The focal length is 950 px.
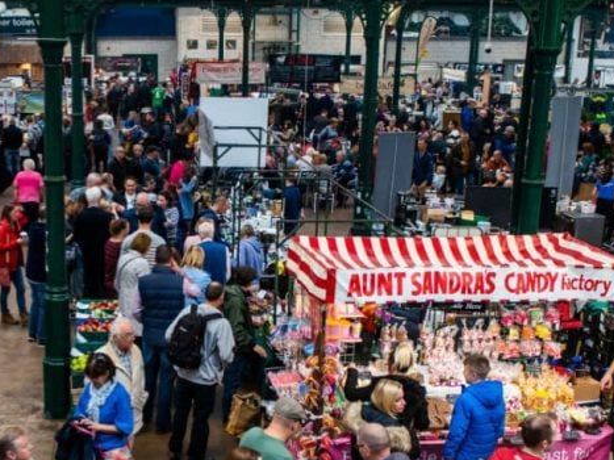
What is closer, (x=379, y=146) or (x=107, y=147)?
(x=379, y=146)

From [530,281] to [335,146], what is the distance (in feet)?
46.6

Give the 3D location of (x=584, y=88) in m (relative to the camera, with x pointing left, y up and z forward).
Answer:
(-8.89, 4.56, 33.13)

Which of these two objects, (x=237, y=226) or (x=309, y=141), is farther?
(x=309, y=141)

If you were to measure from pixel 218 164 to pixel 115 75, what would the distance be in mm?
28159

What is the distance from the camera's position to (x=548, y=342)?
8.83 m

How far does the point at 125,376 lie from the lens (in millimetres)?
7257

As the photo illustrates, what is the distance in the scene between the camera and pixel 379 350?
8725 millimetres

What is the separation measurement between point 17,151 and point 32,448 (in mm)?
14168

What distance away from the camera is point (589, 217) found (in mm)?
16158

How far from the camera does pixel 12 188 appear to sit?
21282mm

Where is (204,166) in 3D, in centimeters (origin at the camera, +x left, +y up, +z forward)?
(157, 97, 1450)

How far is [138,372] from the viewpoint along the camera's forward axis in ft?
24.7

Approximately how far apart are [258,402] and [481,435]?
164cm

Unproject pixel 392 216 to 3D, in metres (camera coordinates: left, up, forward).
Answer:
(-1.22, 0.19, 14.37)

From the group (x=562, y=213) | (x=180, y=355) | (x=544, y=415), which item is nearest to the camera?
(x=544, y=415)

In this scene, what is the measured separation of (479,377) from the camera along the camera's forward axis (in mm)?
7122

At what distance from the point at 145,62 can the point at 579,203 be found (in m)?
32.1

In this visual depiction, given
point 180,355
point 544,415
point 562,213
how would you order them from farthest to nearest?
1. point 562,213
2. point 180,355
3. point 544,415

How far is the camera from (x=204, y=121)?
14.9 m

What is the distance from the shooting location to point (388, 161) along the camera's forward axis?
14918 mm

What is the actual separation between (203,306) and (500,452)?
9.83 feet

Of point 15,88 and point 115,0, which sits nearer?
point 115,0
